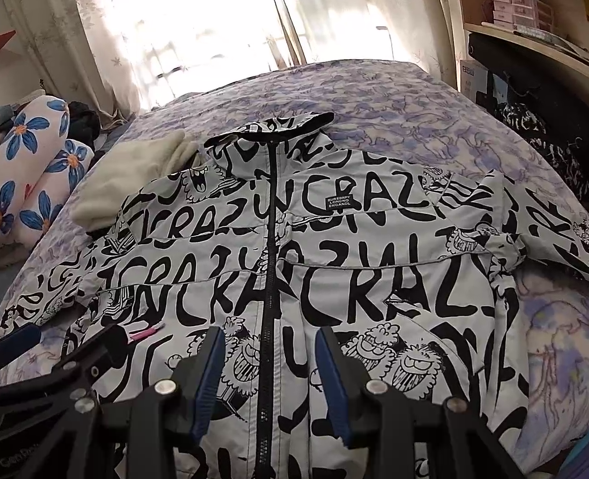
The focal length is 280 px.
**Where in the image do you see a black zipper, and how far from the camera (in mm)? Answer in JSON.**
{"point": [271, 239], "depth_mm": 417}

